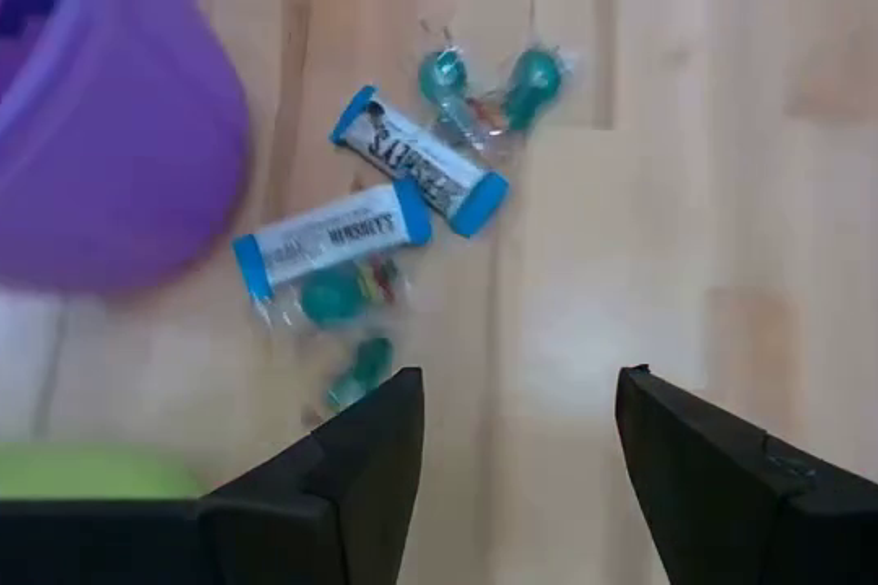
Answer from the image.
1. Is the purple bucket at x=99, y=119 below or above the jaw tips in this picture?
Above.
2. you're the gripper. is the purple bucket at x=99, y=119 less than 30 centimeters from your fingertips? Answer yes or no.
Yes.
